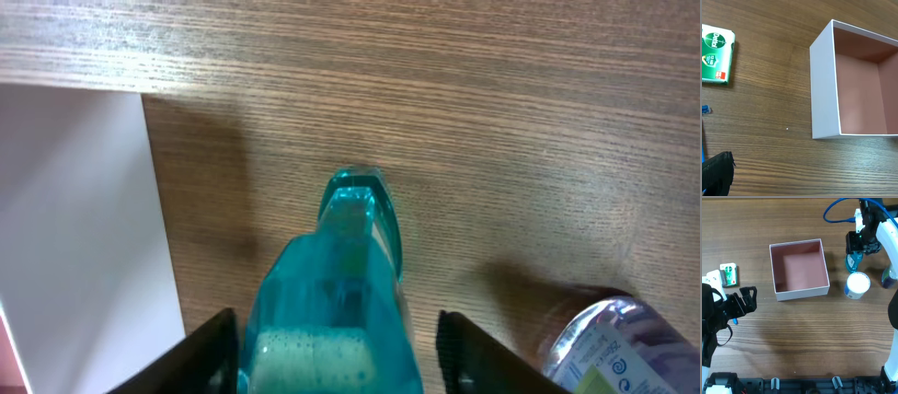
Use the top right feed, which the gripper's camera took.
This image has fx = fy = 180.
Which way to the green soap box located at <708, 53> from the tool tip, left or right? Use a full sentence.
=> From the hand's current position, the green soap box located at <708, 53> is to the left.
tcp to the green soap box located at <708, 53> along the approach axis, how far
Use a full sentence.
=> Only counting the approach direction, the green soap box located at <708, 53> is forward of the fingertip plane by 185 mm.
